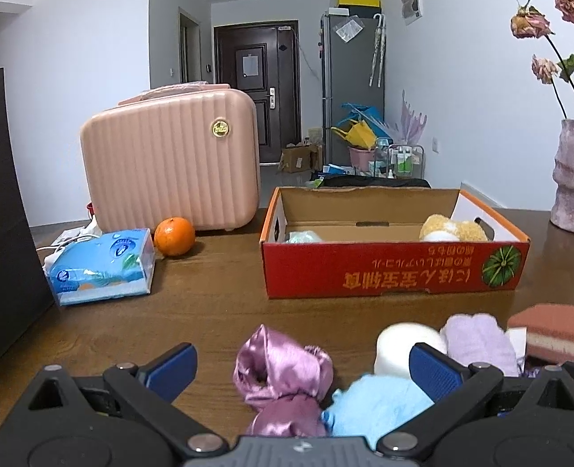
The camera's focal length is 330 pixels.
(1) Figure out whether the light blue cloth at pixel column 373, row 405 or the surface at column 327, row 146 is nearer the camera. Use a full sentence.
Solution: Between the surface at column 327, row 146 and the light blue cloth at pixel column 373, row 405, the one that comes first in depth is the light blue cloth at pixel column 373, row 405.
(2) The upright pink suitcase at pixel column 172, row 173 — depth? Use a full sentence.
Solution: From the look of it, the upright pink suitcase at pixel column 172, row 173 is 506 millimeters from the camera.
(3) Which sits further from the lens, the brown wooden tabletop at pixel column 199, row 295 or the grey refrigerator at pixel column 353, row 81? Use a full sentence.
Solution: From the camera's viewpoint, the farther of the grey refrigerator at pixel column 353, row 81 and the brown wooden tabletop at pixel column 199, row 295 is the grey refrigerator.
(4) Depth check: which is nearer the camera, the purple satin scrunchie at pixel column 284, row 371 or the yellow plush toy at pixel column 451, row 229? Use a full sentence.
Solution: Out of the purple satin scrunchie at pixel column 284, row 371 and the yellow plush toy at pixel column 451, row 229, closest to the camera is the purple satin scrunchie.
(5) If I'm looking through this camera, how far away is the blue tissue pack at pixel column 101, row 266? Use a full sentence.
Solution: The camera sees the blue tissue pack at pixel column 101, row 266 at a depth of 367 millimeters.
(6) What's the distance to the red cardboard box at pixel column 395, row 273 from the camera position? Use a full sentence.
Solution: The camera sees the red cardboard box at pixel column 395, row 273 at a depth of 352 millimeters.
